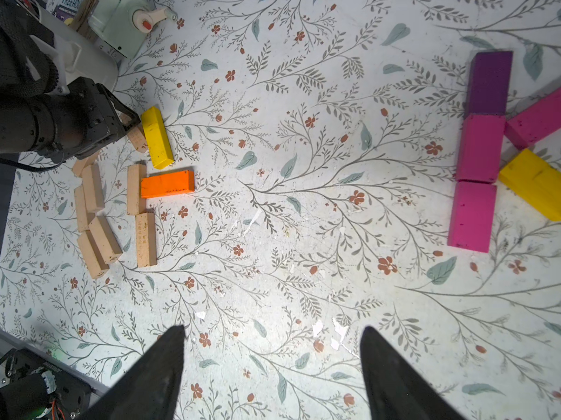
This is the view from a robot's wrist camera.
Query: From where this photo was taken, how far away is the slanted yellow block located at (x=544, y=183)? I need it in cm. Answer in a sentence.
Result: The slanted yellow block located at (x=544, y=183) sits 21.0 centimeters from the camera.
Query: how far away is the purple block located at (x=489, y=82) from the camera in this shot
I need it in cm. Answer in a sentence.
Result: The camera is separated from the purple block located at (x=489, y=82) by 23.0 centimeters.
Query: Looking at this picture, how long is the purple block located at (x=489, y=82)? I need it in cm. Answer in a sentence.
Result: The actual length of the purple block located at (x=489, y=82) is close to 6.0 centimeters.
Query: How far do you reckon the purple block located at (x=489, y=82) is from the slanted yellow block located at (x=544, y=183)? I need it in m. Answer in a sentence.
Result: Taking depth into account, the purple block located at (x=489, y=82) and the slanted yellow block located at (x=544, y=183) are 0.101 meters apart.
